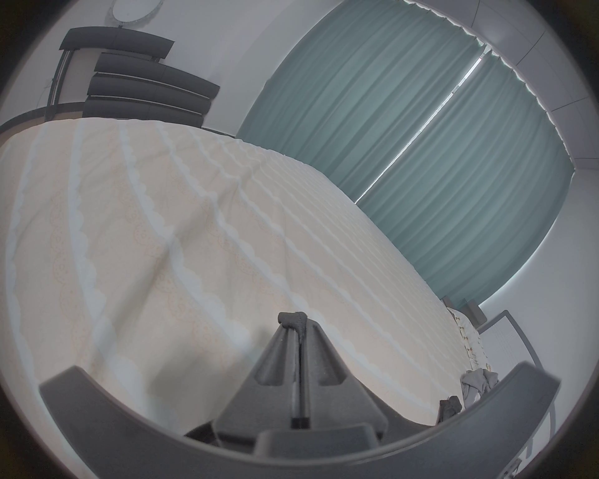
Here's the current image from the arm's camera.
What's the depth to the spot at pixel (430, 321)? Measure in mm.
Approximately 449 millimeters.
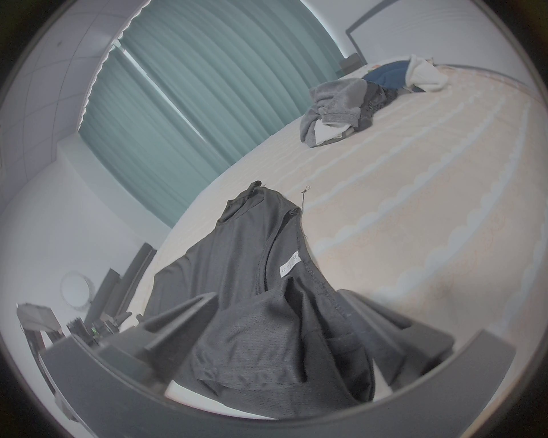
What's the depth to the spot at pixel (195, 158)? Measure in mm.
Approximately 1603 millimeters.
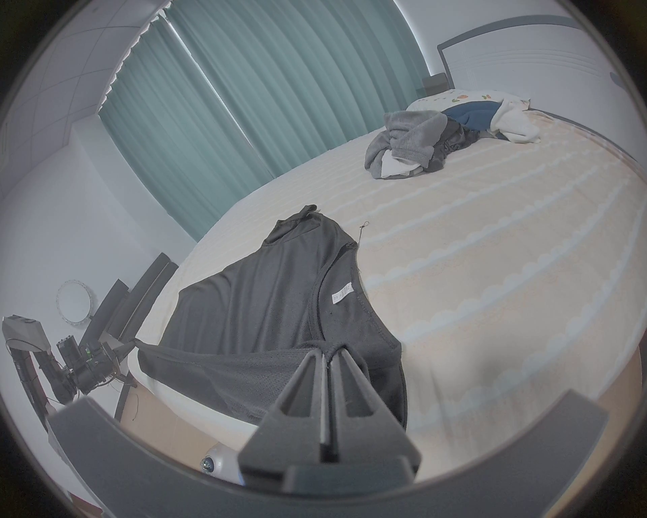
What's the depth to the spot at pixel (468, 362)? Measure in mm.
Approximately 106 millimeters.
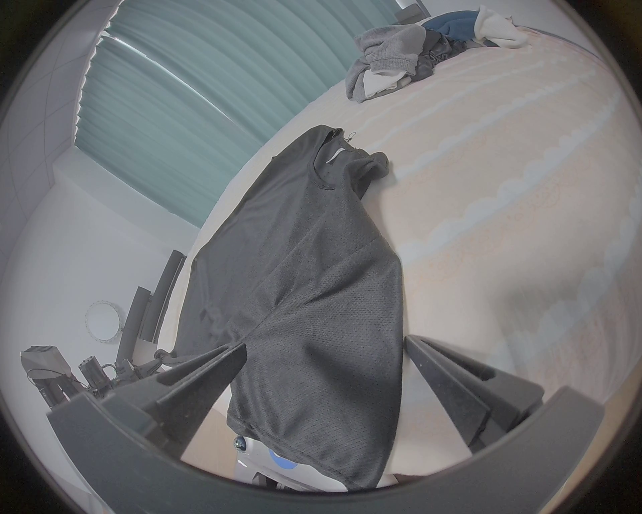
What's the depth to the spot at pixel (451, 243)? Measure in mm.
Approximately 88 millimeters.
